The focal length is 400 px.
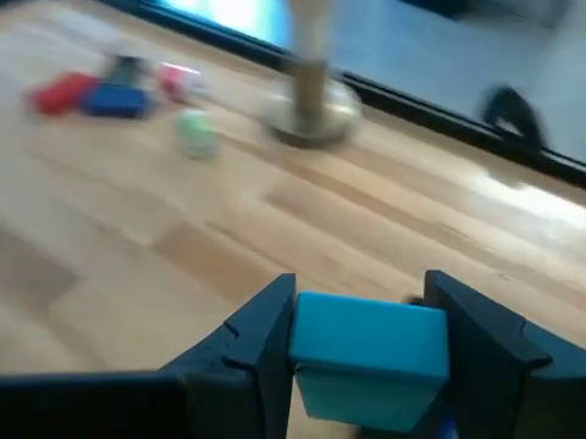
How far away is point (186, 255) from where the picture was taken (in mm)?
323

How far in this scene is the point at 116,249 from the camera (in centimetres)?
32.8

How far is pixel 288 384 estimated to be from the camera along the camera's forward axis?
3.43 inches

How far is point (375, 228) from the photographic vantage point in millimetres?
336

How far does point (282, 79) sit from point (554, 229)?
1.115 ft

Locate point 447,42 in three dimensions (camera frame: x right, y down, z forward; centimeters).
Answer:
(92.1, -106.1, 226.7)

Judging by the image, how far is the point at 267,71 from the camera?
495 mm

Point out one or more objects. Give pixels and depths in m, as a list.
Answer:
- teal block (368, 348): 0.084 m

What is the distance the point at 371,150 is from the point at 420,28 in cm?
237.5

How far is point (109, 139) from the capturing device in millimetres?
414

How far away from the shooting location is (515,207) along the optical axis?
347mm

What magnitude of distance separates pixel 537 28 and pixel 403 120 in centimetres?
269.8

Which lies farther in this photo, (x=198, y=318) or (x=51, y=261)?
(x=51, y=261)

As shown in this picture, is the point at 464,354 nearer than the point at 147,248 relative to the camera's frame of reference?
Yes

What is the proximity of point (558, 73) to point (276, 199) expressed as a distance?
94.85 inches

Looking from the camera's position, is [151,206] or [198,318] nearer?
[198,318]

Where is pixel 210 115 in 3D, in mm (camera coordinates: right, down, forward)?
(-88, -113, 439)

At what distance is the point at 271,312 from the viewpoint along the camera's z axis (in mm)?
80
